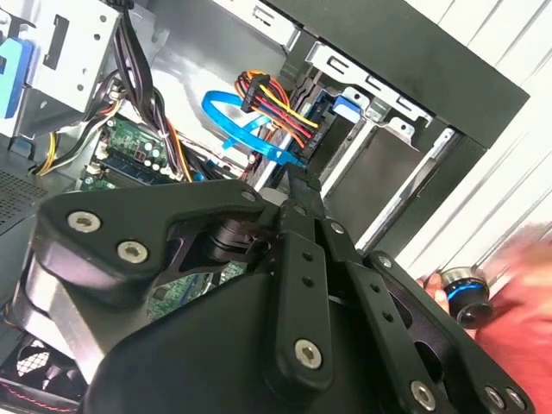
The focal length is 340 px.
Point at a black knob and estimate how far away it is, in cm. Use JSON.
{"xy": [467, 292], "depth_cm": 42.1}
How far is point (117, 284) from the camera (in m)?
0.064
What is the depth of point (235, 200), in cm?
10.7
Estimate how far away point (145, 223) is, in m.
0.078
